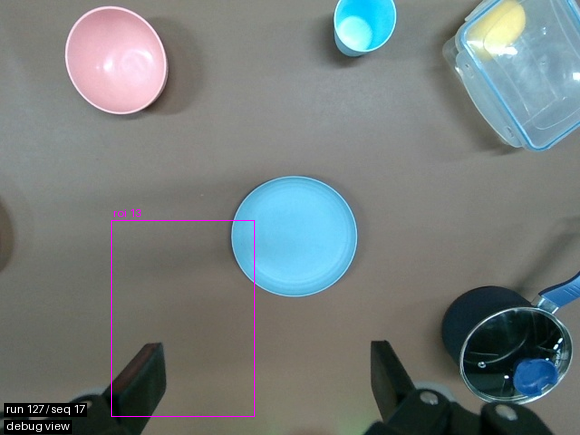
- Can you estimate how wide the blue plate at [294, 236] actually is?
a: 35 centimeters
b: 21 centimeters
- b
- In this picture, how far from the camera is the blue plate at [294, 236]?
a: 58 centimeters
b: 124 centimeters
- a
